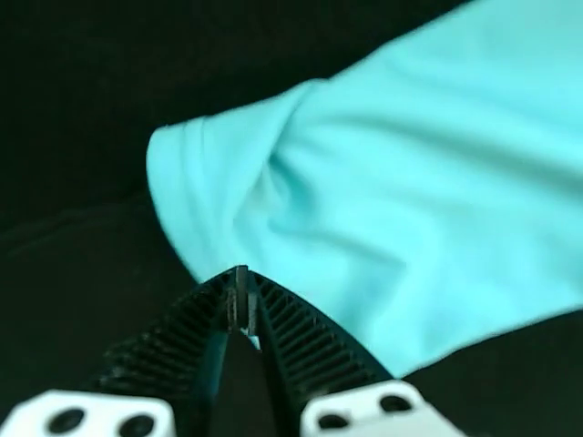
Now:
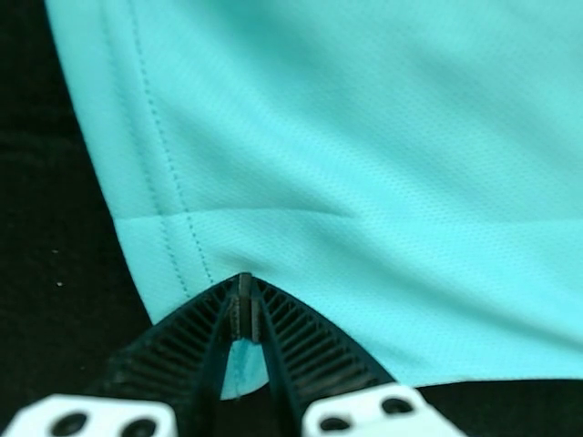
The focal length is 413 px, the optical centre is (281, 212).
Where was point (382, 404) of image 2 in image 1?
on the gripper
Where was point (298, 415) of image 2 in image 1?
on the gripper
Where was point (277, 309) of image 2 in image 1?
on the gripper
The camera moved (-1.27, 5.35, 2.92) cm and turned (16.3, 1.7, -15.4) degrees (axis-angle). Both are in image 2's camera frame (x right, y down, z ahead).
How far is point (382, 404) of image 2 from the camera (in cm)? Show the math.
Same point in image 1: it moves with the camera, so can't triangulate
Depth ~ 7.7 cm
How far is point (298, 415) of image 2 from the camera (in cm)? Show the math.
Same point in image 1: it moves with the camera, so can't triangulate
Depth ~ 7.6 cm
